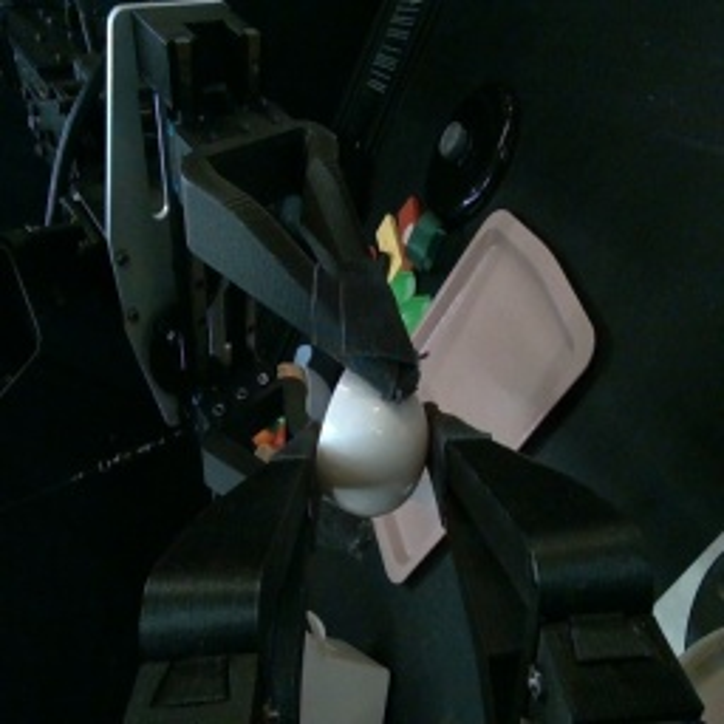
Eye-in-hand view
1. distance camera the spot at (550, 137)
roughly 38.8 cm
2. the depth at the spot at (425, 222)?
roughly 48.5 cm
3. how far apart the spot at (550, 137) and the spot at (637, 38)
roughly 7.9 cm
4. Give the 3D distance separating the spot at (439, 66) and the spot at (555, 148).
roughly 26.3 cm
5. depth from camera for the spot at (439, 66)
roughly 58.0 cm
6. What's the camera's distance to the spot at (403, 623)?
roughly 38.6 cm
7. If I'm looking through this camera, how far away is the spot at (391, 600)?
roughly 40.5 cm
